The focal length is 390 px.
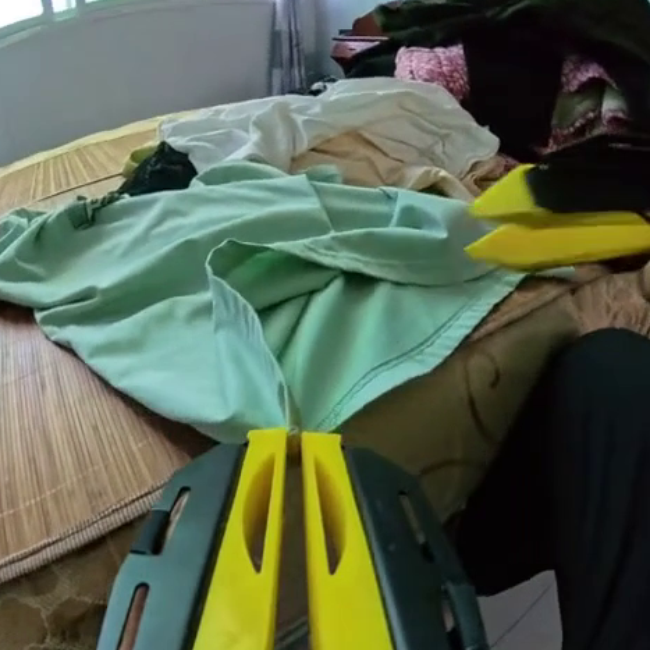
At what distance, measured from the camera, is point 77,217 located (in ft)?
1.530

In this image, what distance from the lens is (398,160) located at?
656 millimetres

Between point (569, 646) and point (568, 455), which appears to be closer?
point (569, 646)

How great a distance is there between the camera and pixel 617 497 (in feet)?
0.806

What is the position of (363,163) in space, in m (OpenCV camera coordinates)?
(0.067, -0.272, 0.649)

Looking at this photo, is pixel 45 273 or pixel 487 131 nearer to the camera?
pixel 45 273

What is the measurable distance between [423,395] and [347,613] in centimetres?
25.8

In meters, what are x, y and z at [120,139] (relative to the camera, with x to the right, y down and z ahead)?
(-0.671, -0.686, 1.215)

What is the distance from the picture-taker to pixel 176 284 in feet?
1.225

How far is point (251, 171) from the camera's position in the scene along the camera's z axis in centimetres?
54.2

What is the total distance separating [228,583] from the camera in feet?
0.207

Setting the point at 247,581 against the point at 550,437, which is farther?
the point at 550,437

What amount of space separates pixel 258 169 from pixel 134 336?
0.324m

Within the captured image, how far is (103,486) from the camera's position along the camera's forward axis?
0.207 meters

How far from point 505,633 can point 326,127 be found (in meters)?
0.994

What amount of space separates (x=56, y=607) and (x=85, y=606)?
0.065 ft

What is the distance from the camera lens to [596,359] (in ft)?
1.154

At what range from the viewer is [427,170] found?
0.579 meters

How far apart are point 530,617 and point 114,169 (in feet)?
4.486

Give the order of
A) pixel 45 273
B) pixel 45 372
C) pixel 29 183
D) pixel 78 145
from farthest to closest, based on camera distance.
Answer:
pixel 78 145 → pixel 29 183 → pixel 45 273 → pixel 45 372

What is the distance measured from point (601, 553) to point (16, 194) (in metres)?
1.295

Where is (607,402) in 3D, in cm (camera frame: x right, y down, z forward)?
(26.0, 5.3, 30.7)

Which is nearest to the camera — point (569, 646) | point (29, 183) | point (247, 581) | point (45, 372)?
point (247, 581)
